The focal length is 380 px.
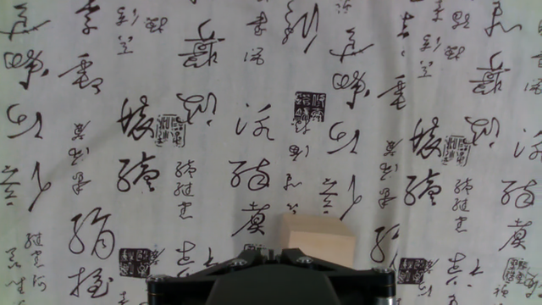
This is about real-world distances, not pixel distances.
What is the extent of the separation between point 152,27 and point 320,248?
251 mm

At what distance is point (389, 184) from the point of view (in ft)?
1.292

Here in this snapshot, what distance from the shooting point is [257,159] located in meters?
0.378

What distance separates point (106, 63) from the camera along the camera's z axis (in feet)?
1.150

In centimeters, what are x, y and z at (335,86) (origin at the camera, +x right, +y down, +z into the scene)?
(6.0, -7.0, 37.4)

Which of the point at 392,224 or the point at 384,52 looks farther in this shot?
the point at 392,224

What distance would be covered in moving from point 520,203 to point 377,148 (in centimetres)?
17.4

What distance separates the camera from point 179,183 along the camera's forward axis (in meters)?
0.373

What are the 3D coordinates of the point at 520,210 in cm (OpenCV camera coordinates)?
(26.6, 5.7, 41.5)

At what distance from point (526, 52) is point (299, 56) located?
0.235 meters

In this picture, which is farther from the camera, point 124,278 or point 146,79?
point 124,278

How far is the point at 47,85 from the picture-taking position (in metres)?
0.346

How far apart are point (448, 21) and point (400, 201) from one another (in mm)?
185

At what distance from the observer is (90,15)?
13.56 inches

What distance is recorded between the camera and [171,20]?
0.352 meters

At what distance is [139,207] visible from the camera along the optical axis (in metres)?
0.372

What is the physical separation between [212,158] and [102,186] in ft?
0.352

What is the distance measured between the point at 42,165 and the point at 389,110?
33.6 cm

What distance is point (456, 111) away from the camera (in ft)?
1.282

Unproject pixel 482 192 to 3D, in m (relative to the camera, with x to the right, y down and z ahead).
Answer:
(0.220, 0.037, 0.407)
